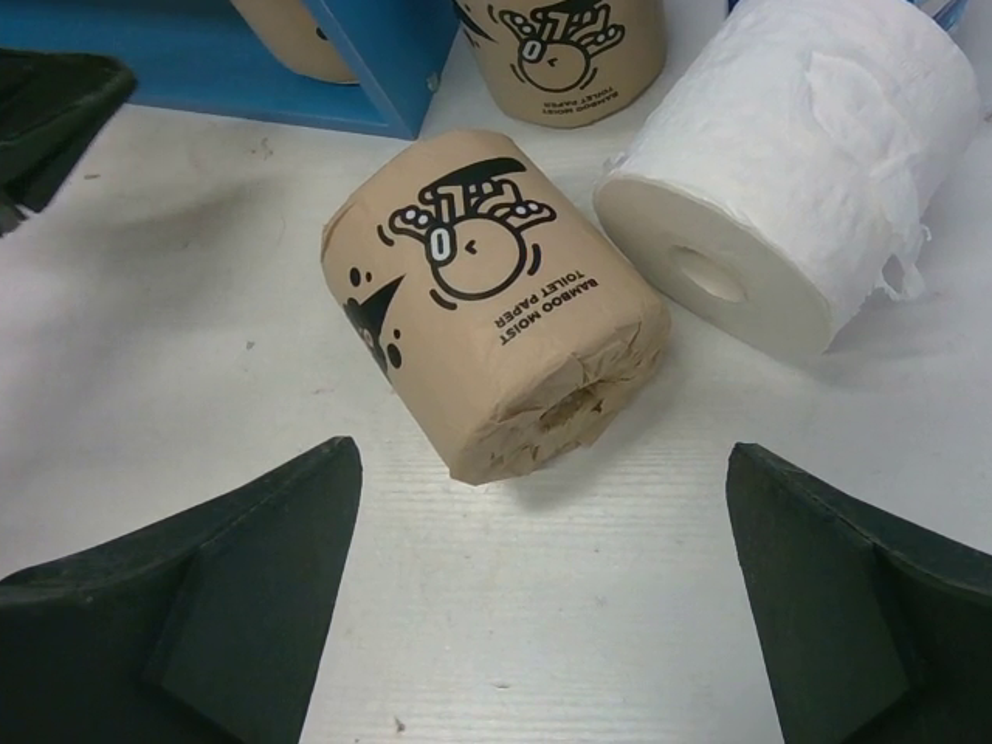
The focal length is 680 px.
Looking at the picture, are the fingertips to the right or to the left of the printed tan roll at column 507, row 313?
right
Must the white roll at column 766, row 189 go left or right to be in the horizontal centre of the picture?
left
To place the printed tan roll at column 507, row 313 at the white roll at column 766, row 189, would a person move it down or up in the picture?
up
